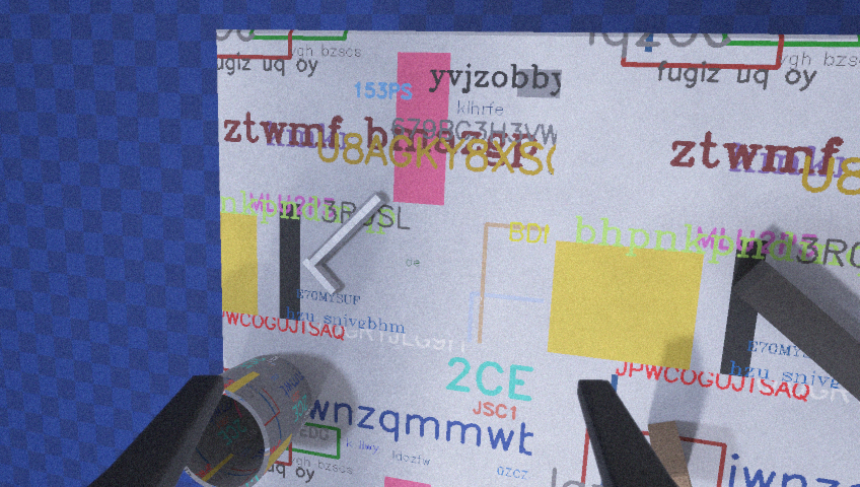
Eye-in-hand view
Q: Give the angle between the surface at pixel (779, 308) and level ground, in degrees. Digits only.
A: 0
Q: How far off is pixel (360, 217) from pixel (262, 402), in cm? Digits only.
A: 10.4
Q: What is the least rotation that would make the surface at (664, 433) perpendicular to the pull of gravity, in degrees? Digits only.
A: 90
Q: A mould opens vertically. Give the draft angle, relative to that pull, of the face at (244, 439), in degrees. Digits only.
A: 5
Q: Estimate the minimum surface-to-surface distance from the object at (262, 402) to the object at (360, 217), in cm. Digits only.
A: 4.9
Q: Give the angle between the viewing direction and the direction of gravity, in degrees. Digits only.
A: 18
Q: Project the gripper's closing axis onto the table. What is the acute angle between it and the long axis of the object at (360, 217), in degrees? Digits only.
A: 44
